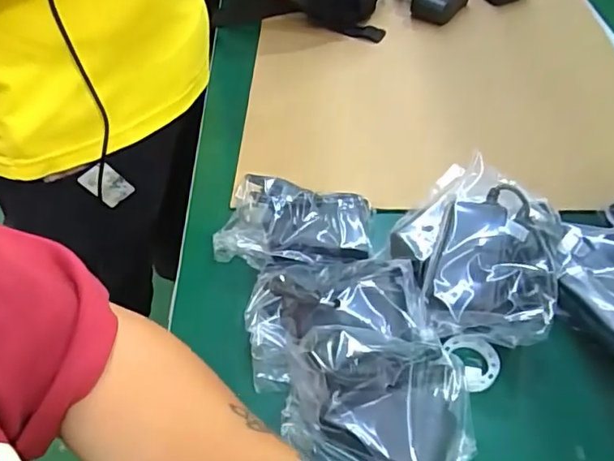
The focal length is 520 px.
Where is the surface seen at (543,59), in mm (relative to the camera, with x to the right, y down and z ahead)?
(247, -178, 557)

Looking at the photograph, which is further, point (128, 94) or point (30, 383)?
point (128, 94)

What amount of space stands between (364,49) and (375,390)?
0.424m

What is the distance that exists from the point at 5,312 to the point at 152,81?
0.958 feet

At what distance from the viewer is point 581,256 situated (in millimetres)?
363

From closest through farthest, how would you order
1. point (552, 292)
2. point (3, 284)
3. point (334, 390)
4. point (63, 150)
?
point (3, 284) < point (334, 390) < point (552, 292) < point (63, 150)

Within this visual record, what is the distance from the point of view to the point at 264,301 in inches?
13.44

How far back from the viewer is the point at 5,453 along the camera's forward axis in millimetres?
230

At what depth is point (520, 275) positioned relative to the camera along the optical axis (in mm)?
322

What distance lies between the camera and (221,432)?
0.256 m

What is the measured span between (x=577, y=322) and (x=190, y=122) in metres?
0.435

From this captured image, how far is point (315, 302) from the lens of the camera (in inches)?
12.89

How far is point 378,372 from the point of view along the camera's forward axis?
11.56 inches

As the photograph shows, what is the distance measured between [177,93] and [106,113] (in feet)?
0.243

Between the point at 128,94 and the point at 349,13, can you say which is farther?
the point at 349,13

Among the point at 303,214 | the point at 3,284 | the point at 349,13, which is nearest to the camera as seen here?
the point at 3,284

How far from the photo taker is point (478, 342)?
34.6cm

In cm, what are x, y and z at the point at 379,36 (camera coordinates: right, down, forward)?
(8.3, -21.9, 59.8)

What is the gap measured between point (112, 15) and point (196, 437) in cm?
33.3

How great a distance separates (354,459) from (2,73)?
0.374m

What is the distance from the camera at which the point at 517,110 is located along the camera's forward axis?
58.8cm

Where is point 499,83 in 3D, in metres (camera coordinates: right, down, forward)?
(0.210, -0.161, 0.582)

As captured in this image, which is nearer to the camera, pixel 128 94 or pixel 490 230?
pixel 490 230
